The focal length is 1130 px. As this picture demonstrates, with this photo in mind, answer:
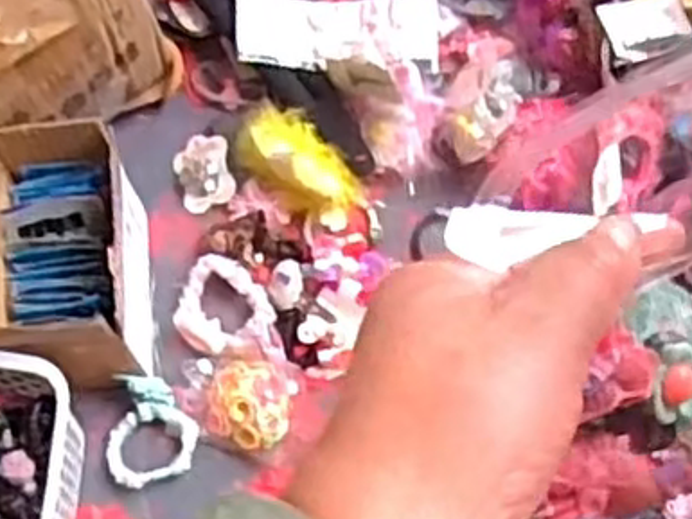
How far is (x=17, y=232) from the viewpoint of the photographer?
0.75m

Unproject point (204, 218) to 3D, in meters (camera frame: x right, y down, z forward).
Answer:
(-0.105, -0.030, 0.847)

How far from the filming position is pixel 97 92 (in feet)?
2.67

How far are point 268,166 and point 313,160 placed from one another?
32mm

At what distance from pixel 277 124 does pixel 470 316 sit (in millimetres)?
599

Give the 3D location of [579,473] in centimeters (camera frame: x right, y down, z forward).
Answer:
(5.6, 5.1, 26.7)

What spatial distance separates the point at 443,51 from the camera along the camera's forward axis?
865mm

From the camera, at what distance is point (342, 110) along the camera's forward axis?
0.84 metres

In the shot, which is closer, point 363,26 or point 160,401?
point 160,401

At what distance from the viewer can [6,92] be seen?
726 millimetres

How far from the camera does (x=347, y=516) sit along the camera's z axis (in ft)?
0.74

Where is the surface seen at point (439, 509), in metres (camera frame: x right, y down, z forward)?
(0.019, 0.050, 0.224)

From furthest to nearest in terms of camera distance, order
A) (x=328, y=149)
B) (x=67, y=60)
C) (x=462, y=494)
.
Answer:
1. (x=328, y=149)
2. (x=67, y=60)
3. (x=462, y=494)

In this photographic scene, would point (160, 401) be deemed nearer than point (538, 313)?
No

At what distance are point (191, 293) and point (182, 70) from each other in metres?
0.18

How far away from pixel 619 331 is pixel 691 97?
52.3cm

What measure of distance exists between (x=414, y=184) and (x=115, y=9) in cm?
23.8

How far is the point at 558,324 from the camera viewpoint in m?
0.24

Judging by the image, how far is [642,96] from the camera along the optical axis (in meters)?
0.77

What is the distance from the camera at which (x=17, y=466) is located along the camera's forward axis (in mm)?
690

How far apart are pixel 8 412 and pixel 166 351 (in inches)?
4.73

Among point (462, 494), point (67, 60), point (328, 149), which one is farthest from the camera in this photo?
point (328, 149)
